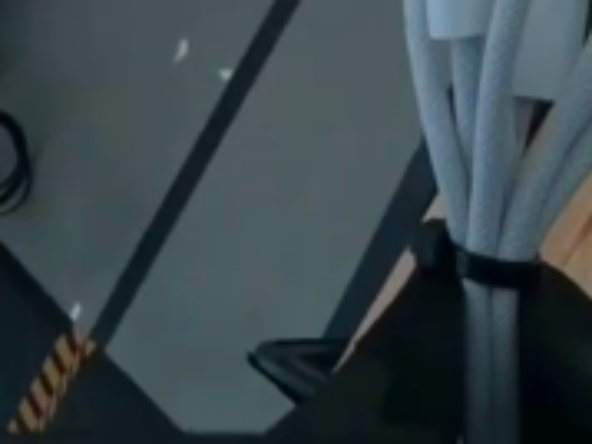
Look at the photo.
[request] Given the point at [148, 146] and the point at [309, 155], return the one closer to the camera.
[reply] point at [309, 155]
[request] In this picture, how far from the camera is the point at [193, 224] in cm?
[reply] 184
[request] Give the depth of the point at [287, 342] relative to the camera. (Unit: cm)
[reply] 58
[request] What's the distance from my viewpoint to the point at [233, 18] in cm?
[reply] 187
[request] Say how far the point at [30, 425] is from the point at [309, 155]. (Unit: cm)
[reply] 106
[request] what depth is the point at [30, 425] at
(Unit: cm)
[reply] 207
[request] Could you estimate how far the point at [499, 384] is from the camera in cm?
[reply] 9
